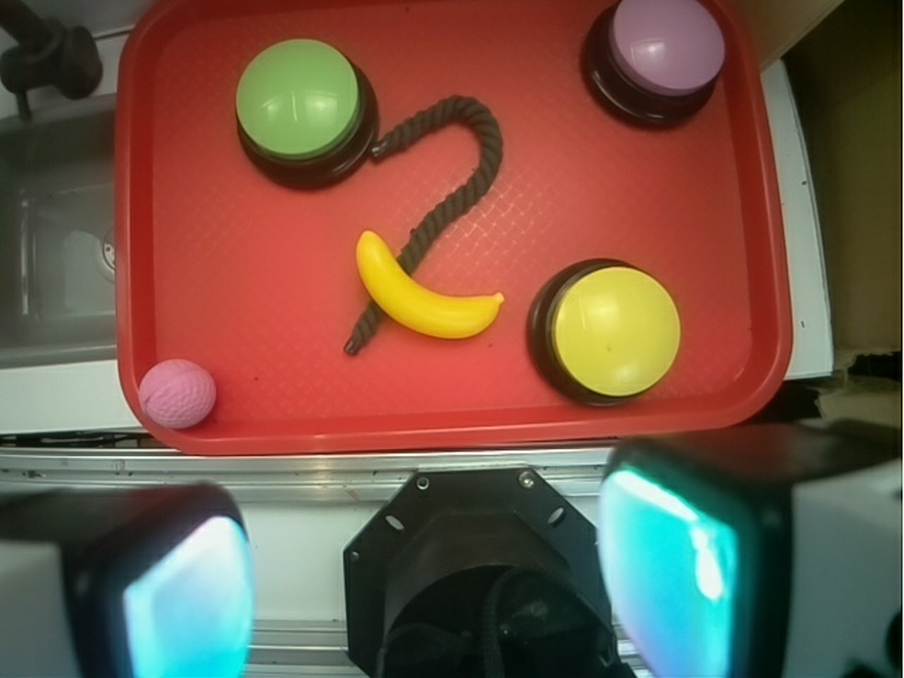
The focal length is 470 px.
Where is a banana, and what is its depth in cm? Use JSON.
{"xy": [425, 298], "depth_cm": 25.9}
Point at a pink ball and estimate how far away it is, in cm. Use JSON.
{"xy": [177, 394], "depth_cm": 24.8}
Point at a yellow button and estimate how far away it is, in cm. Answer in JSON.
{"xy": [610, 329], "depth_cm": 24.9}
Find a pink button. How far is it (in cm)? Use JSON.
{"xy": [663, 50], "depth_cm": 25.8}
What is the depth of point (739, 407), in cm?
26.9
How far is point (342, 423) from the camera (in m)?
0.274
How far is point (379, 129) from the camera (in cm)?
28.4
